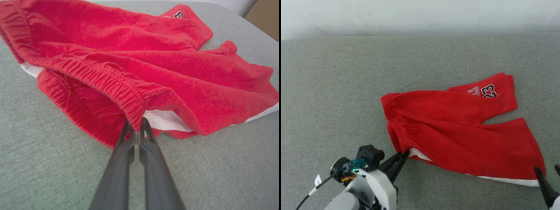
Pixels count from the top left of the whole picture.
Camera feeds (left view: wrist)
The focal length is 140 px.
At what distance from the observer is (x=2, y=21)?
101mm

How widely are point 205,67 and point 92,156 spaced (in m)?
0.168

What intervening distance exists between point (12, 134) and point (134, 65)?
12.1 centimetres

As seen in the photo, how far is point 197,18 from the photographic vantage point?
0.887 ft

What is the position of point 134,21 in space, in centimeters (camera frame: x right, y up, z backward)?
(-0.7, 11.1, -18.8)

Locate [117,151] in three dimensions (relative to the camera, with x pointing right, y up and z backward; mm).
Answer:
(-11, -23, -72)

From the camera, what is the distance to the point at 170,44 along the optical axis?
182mm

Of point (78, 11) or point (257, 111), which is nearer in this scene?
point (78, 11)

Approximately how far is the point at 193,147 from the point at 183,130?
0.022m

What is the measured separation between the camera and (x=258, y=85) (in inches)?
8.61

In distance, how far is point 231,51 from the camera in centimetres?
25.1

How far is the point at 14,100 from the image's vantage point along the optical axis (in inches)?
5.20

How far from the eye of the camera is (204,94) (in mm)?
159

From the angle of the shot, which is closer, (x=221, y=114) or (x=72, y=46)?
(x=72, y=46)

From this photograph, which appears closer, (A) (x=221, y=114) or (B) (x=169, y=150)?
(B) (x=169, y=150)

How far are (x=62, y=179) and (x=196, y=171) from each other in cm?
12.0

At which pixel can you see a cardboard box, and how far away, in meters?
(278,14), 0.667 meters

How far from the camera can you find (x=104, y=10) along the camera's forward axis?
0.162 m
